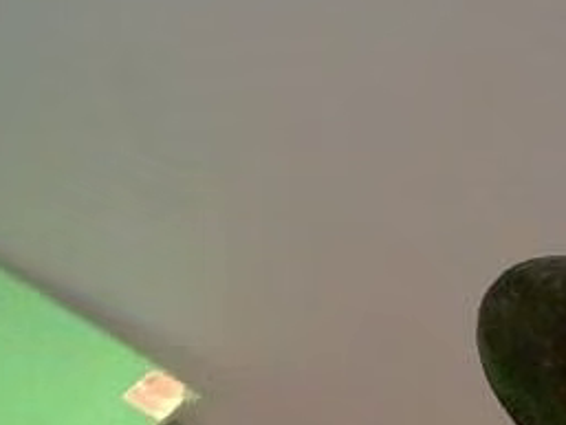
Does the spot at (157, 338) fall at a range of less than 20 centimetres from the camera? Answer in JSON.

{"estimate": false}

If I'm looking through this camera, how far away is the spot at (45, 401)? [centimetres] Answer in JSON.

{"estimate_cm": 46.2}

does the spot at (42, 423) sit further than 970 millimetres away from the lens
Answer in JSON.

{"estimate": false}

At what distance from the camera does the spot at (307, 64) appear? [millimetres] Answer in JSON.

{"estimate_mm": 370}

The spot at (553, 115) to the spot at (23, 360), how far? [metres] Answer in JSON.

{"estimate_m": 0.318}

